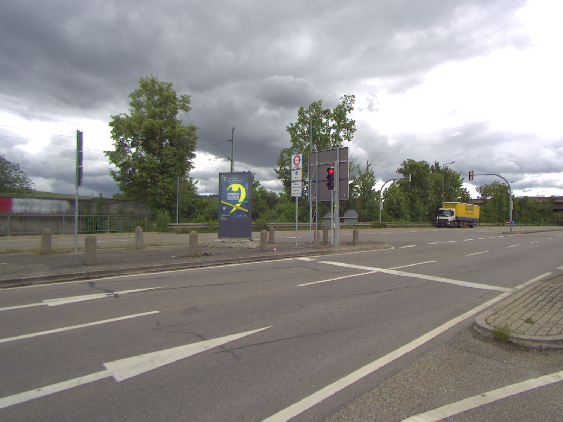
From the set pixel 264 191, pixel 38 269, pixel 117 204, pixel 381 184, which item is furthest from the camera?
pixel 264 191

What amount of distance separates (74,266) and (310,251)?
732 centimetres

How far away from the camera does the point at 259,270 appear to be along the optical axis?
8765 mm

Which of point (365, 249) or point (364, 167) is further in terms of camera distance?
point (364, 167)

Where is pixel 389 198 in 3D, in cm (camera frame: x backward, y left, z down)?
(-4965, -1575, -178)

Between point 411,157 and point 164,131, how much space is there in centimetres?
4117

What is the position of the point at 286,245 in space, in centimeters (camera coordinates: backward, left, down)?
(-1328, -23, 129)

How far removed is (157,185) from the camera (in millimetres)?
24145

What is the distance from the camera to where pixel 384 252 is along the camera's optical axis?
13.0m

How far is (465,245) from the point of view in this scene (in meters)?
16.3

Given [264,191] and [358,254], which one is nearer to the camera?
[358,254]

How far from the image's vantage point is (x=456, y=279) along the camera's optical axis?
310 inches

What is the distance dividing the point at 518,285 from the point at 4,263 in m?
11.7

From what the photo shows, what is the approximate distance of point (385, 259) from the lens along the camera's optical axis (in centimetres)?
1106

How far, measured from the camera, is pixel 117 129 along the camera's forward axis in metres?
23.1

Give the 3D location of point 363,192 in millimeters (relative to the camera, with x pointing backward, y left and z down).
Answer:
(-44122, -10573, -2238)

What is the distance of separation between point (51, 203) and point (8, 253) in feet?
57.0

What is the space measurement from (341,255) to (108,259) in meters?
7.14

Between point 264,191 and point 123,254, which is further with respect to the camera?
point 264,191

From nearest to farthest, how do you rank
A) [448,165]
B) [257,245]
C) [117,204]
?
1. [257,245]
2. [117,204]
3. [448,165]

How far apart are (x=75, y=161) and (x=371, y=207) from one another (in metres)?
38.1

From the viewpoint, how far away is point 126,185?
24.2 m

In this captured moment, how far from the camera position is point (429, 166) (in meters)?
62.3
